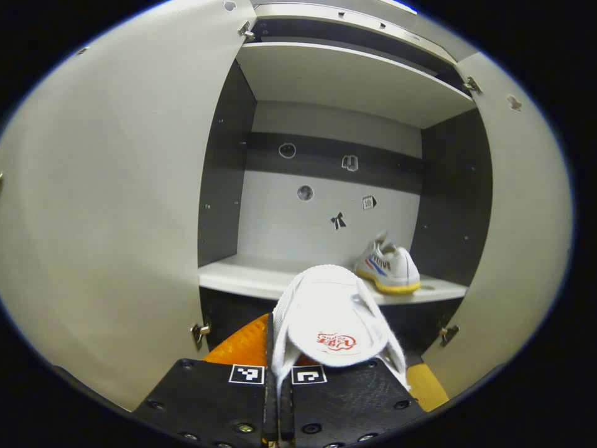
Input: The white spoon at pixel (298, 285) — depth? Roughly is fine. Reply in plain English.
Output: The camera can't see the white spoon from here.
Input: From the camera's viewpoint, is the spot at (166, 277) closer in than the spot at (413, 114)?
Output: yes
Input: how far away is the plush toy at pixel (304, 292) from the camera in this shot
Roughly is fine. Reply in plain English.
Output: I don't see a plush toy.
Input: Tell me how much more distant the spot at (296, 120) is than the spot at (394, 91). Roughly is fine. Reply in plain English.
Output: I'd say 149 millimetres.
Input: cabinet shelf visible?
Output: yes
